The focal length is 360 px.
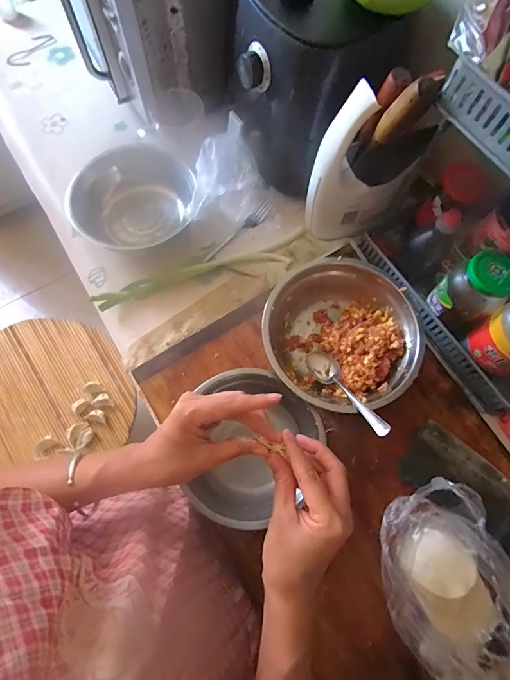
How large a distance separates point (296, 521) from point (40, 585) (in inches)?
7.05

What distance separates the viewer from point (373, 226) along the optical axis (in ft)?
1.993

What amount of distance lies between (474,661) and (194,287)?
22.86 inches

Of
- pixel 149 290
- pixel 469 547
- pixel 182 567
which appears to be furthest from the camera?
pixel 149 290

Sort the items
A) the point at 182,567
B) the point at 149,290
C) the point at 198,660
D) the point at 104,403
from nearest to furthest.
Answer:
the point at 198,660 → the point at 182,567 → the point at 149,290 → the point at 104,403

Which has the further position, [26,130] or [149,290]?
[26,130]

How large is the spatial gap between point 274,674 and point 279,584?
0.061m

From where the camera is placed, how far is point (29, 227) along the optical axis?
58.73 inches

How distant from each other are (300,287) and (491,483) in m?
0.353

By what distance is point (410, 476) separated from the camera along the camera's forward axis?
47.5cm

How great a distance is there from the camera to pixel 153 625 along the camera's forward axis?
232 mm

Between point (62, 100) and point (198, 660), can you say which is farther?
point (62, 100)

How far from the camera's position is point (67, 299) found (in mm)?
1399

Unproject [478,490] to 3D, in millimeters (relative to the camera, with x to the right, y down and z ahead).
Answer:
(284, 190, 457)

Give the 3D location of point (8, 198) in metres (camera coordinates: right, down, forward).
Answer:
(-0.971, -0.556, 1.420)

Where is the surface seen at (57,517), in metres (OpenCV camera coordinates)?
(-0.151, 0.135, 0.276)

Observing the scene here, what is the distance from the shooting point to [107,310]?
1.883 feet

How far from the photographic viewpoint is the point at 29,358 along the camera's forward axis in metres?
1.030

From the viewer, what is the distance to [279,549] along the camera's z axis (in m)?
0.292

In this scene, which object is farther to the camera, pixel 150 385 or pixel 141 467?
pixel 150 385

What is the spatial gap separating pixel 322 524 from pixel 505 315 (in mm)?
368

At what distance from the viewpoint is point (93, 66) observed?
64.6 centimetres

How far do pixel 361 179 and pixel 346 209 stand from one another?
5.6 cm
